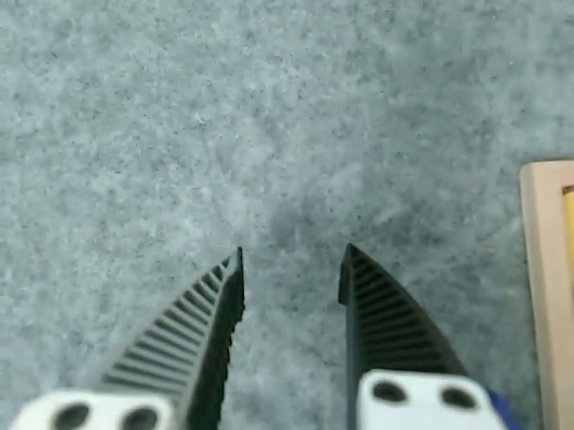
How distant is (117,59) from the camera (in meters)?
0.17

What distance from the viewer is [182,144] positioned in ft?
0.54

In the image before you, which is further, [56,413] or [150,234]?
[150,234]

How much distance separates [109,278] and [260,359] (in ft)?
0.22

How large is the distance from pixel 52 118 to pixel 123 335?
3.67 inches

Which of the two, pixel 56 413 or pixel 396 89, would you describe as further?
pixel 396 89

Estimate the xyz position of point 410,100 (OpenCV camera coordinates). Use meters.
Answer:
(0.051, -0.048, 0.166)

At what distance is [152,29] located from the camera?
0.562 feet

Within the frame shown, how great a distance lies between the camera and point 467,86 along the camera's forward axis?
16.6cm

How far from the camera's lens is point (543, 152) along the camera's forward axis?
16.3 cm

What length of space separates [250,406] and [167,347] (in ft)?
0.25

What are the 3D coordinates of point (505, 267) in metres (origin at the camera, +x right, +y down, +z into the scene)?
(0.085, 0.019, 0.158)

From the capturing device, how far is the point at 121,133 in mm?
166

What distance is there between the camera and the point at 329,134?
0.16 m

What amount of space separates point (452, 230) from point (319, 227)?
0.171 ft

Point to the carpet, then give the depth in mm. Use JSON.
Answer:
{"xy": [270, 107], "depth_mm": 166}

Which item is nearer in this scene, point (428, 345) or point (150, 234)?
point (428, 345)

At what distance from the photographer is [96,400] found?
73 mm
